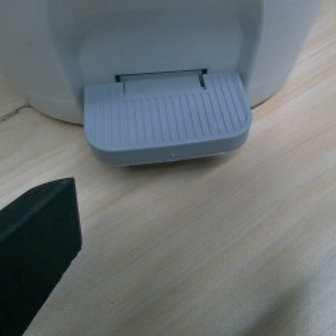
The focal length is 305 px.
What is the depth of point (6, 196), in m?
0.135
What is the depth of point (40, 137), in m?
0.152
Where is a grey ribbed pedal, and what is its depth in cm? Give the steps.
Location: (167, 119)
Endpoints: (85, 123), (249, 110)
Size in the image = √((249 - 85)² + (123 - 110)²) = 165 px
Physical size ≈ 6.7 cm
Depth = focal length · physical size / size in the image = 305 · 6.7 / 165 = 12.4 cm
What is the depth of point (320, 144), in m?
0.158
